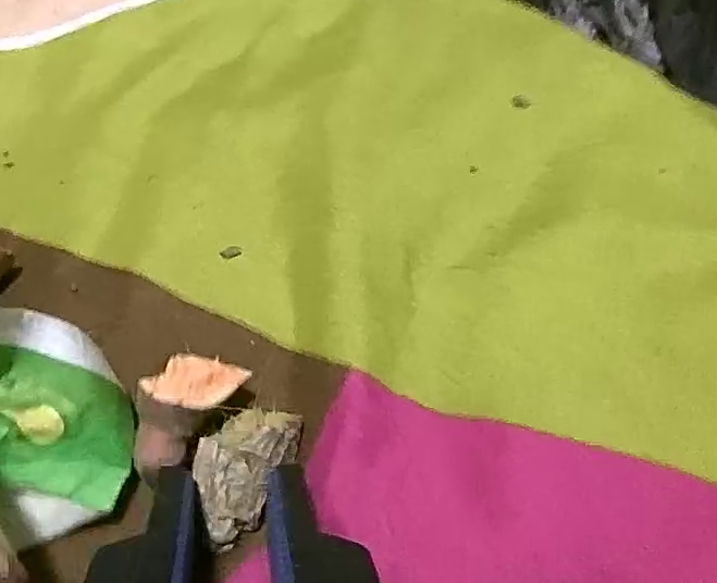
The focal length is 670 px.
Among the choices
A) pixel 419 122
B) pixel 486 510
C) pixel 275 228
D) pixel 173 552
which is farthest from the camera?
pixel 419 122

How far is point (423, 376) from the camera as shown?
134mm

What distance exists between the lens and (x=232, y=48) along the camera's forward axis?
8.81 inches

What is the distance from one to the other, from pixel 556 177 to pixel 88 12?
0.188 metres

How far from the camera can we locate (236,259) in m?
0.158

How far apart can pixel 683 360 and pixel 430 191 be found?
7.7 cm

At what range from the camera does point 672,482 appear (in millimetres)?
116

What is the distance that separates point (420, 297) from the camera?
0.149m

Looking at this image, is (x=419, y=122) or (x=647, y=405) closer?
(x=647, y=405)

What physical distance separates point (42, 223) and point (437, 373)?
0.113 metres

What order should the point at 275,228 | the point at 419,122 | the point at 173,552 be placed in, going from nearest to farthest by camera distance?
the point at 173,552, the point at 275,228, the point at 419,122

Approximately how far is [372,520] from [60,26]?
0.727 feet

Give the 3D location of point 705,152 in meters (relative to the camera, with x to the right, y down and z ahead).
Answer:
(0.110, -0.043, 0.186)

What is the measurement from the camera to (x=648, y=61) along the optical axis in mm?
1228

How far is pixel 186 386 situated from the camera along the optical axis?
121 millimetres

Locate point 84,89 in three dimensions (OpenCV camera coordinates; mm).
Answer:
(-92, -71, 209)

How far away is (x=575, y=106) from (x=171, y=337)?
0.476ft

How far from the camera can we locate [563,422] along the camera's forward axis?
127mm

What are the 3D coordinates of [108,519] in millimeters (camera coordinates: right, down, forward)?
(-45, 42, 112)

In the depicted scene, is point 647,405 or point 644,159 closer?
point 647,405

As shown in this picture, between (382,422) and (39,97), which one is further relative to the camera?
(39,97)

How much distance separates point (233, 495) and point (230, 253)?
66mm

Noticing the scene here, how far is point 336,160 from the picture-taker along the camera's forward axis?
182 mm
